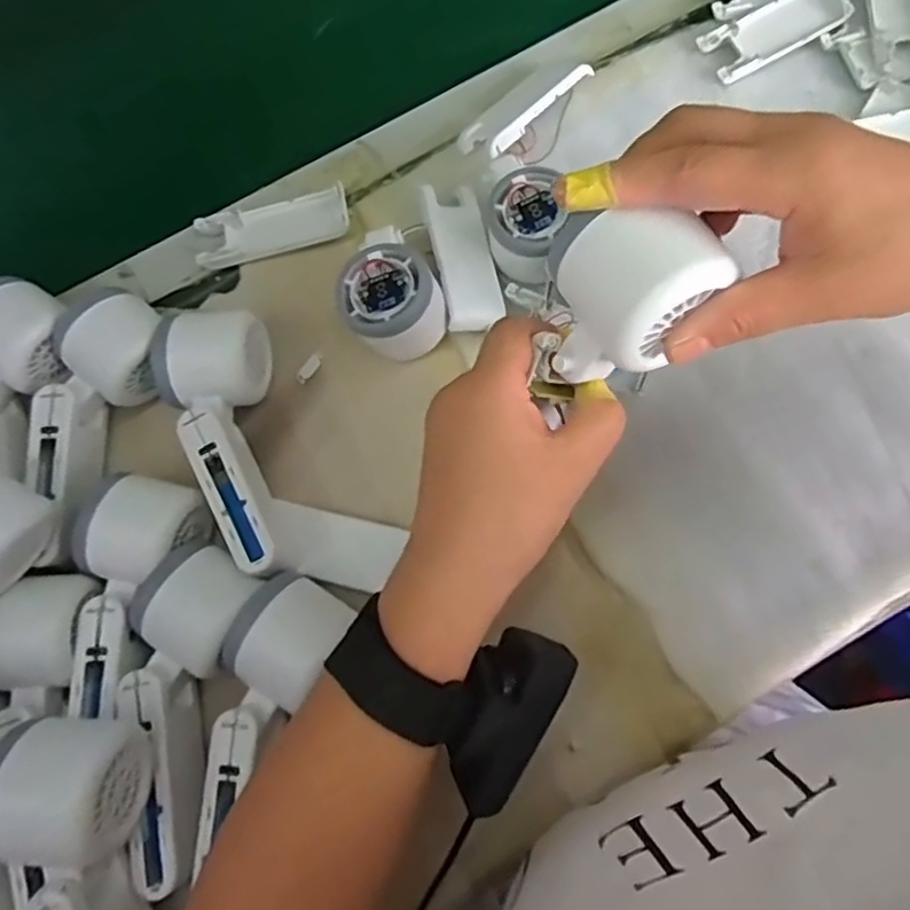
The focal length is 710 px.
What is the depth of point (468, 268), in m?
0.458
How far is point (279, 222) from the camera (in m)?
0.489
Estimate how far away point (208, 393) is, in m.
0.401
